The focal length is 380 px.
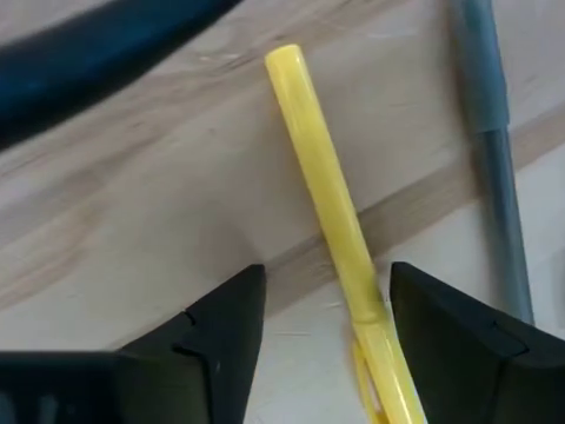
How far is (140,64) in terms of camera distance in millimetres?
94

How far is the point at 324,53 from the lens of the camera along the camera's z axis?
0.096 meters

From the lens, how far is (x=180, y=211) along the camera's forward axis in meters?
0.104

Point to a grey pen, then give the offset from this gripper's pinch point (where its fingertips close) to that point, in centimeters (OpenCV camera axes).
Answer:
[492, 141], offset (4.5, -4.0, -0.5)

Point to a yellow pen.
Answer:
[321,189]

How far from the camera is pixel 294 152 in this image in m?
0.102

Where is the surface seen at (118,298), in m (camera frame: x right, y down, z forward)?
(-0.047, 0.025, 0.110)

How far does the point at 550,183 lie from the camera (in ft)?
0.359

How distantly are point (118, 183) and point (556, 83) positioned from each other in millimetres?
121

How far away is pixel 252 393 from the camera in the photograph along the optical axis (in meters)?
0.121

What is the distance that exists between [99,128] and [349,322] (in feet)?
0.290

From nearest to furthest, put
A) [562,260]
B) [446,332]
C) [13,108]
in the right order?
[446,332] < [13,108] < [562,260]

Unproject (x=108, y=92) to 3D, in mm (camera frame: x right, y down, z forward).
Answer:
(-43, -29, 95)

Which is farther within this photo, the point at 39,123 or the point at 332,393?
the point at 332,393

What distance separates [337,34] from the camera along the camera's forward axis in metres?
0.095

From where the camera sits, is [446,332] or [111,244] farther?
[111,244]

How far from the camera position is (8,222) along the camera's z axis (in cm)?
10.2

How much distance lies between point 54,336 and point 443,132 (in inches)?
4.91

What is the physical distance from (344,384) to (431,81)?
3.76 inches
